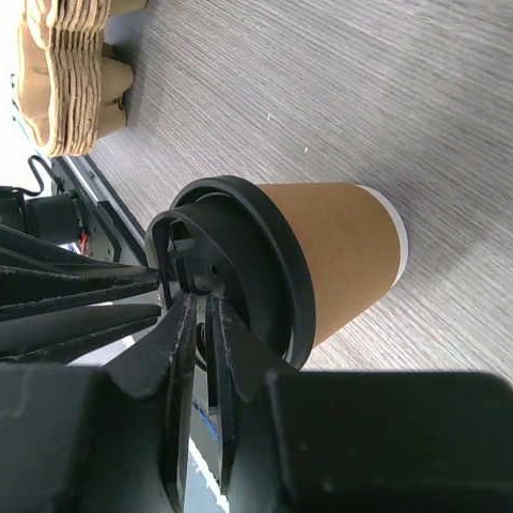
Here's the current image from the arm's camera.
Query: What is the forward (approach-axis) distance from the jaw tips to the tan paper cup seen at [347, 227]? [centimetres] Digits only.
Result: 2.8
Query: Before grasping the tan paper cup seen at [347, 227], does the gripper need to go left? Answer yes or no.
Result: No.
